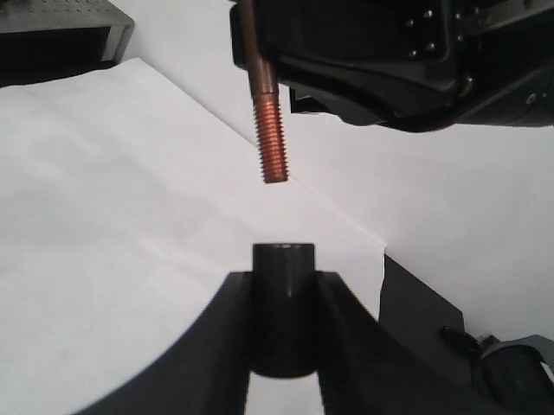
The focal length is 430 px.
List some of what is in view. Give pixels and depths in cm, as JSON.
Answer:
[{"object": "short dark cylindrical sleeve", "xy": [282, 259], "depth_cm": 10.6}, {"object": "copper-coloured threaded bolt", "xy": [269, 143], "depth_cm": 13.1}]

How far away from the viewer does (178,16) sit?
0.741m

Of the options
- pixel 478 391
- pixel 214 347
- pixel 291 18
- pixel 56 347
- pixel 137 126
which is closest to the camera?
pixel 214 347

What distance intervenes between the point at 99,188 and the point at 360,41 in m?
0.438

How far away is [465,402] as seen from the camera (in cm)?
6.1

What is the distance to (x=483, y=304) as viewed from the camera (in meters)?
0.785

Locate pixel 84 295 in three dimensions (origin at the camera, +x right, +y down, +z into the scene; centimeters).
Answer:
(-18.0, 9.9, 40.1)

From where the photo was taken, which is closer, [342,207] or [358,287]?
[358,287]

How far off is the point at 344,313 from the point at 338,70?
83 millimetres

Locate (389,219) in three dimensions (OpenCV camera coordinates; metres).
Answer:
(0.202, 0.054, 0.768)

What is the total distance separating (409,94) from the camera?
153 millimetres

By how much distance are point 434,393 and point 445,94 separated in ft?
0.362

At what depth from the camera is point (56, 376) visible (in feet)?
1.113

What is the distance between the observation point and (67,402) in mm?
330

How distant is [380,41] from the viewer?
145 millimetres

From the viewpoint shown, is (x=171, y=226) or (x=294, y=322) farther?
(x=171, y=226)

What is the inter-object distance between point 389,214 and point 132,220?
455 millimetres

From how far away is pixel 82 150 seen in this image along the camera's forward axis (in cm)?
53.7
